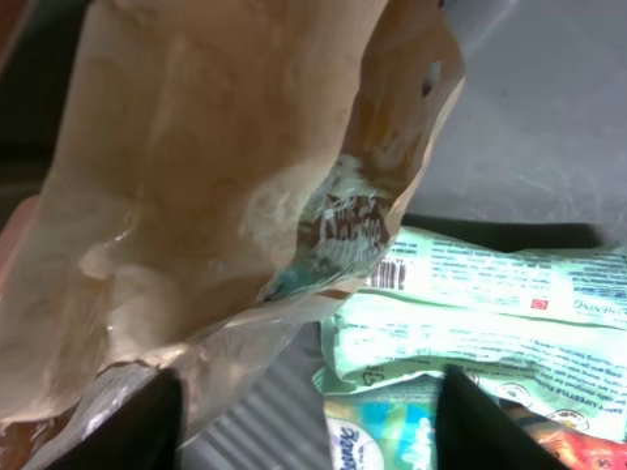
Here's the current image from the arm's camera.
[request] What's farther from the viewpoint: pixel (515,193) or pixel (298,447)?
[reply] Pixel (298,447)
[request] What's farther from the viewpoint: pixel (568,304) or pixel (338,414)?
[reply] Pixel (338,414)
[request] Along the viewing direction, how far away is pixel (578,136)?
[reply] 16.8cm
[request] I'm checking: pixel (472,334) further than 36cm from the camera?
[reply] No
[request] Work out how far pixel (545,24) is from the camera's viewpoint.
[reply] 16.0cm
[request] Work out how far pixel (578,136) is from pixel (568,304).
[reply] 6.5cm
